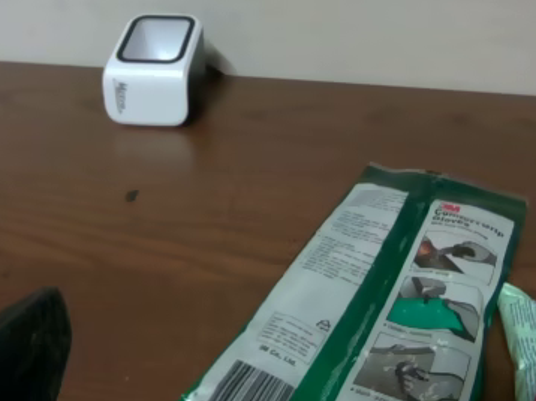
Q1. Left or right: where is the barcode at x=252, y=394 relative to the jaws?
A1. left

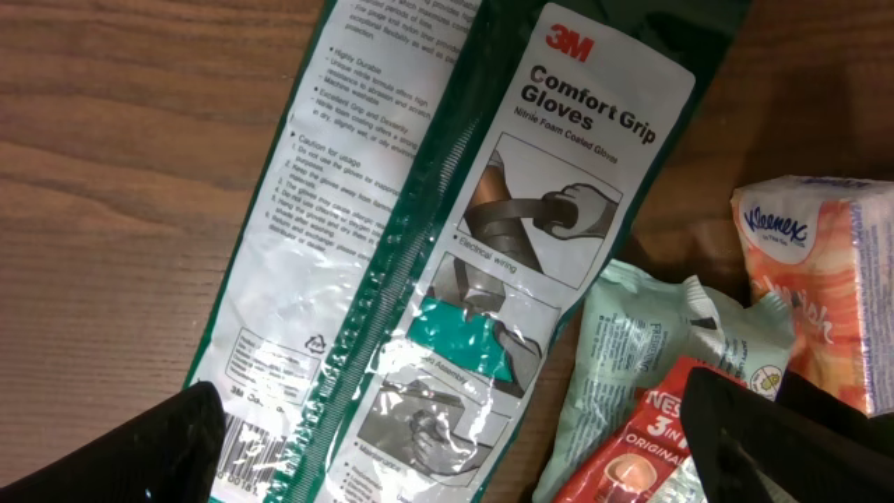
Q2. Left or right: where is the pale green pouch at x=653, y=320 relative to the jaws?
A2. right

